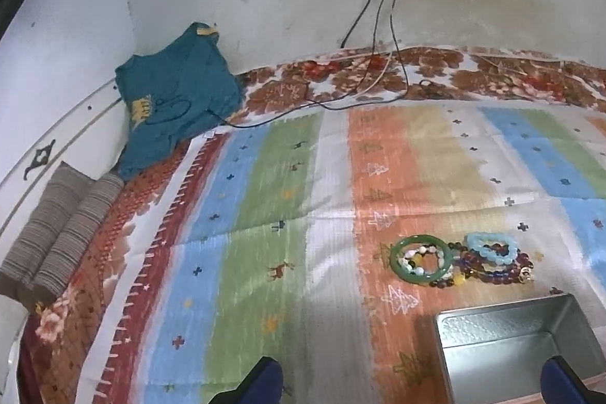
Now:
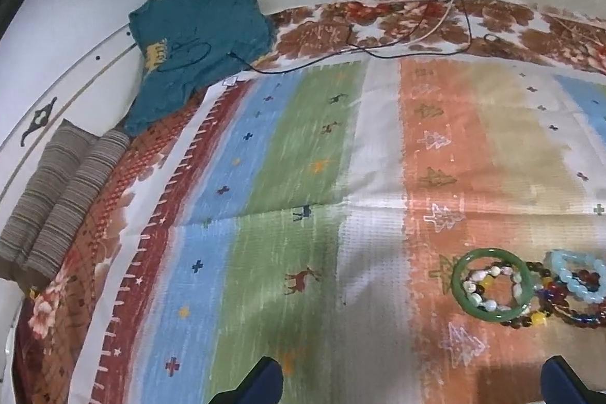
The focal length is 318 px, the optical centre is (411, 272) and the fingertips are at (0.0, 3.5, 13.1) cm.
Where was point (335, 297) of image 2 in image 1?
[305, 278]
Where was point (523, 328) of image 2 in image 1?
[447, 288]
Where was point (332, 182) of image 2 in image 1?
[299, 204]
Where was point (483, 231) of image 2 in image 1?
[413, 226]
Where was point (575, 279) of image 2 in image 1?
[487, 249]
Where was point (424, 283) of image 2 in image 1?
[370, 263]
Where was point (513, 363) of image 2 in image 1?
[442, 312]
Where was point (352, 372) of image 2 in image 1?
[320, 325]
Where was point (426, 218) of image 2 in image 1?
[369, 222]
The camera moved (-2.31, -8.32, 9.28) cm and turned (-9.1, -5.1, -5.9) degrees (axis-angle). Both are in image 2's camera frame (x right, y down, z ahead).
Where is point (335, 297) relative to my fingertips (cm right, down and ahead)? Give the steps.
Same point in image 1: (305, 278)
Lens distortion: small
With the camera's turn undone = (305, 278) rotated by (9.1, 5.1, 5.9) degrees = (337, 218)
Parallax in y = 218 - 297 = -79 px
Pixels from centre = 218 - 272 = -54 px
Depth = (focal length * move down - pixels from centre * move ahead) / parallax = (318 * (-8.32) - (-54) * 9.28) / (-79) = (-2645.76 - (-501.12)) / (-79) = -2144.64 / (-79) = 27.1 cm
Right of the camera: about -6.7 cm
Down from the camera: about 2.2 cm
Offset = (right, down, depth) - fingertips = (-6.7, 2.2, 27.1) - (0.0, 3.5, 13.1) = (-6.7, -1.3, 14.0) cm
Between the fingers? no
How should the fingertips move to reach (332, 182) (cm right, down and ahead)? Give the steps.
Same point in image 1: (299, 204)
Lens distortion: small
With the camera's turn undone = (299, 204) rotated by (9.1, 5.1, 5.9) degrees = (335, 141)
Parallax in y = 141 - 182 = -41 px
Pixels from centre = 141 - 272 = -131 px
Depth = (focal length * move down - pixels from centre * move ahead) / parallax = (318 * (-8.32) - (-131) * 9.28) / (-41) = (-2645.76 - (-1215.68)) / (-41) = -1430.08 / (-41) = 34.9 cm
Right of the camera: about -9.2 cm
Down from the camera: about -10.4 cm
Offset = (right, down, depth) - fingertips = (-9.2, -10.4, 34.9) - (0.0, 3.5, 13.1) = (-9.2, -13.9, 21.8) cm
Between the fingers? no
